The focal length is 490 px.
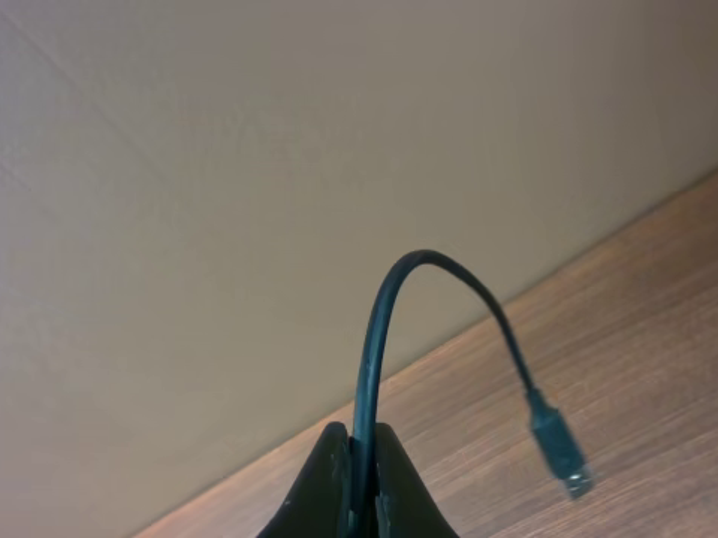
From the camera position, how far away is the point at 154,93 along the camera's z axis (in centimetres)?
39.3

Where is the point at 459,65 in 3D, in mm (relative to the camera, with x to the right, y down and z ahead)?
(91, -184, 435)

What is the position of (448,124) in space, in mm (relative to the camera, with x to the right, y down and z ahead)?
(86, -139, 467)

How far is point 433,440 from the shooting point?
553 millimetres

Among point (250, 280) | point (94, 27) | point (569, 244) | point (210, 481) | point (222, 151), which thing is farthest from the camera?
point (210, 481)

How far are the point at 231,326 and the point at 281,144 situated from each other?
22.1cm

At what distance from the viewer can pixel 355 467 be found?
0.265 feet

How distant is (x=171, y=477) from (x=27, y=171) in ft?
1.517

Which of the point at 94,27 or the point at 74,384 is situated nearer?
the point at 94,27

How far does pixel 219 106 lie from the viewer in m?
0.410

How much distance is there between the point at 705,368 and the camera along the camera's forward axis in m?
0.444

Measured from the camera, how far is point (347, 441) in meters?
0.088

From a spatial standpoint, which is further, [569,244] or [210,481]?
[210,481]

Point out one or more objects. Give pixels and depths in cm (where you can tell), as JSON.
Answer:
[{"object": "pale wall", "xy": [262, 178], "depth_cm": 45.7}, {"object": "black cable", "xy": [374, 329]}]

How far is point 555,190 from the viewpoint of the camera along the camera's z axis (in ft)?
1.777

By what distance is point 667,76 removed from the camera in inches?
19.22

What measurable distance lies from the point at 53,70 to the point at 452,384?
19.78 inches

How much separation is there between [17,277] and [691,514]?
0.624m
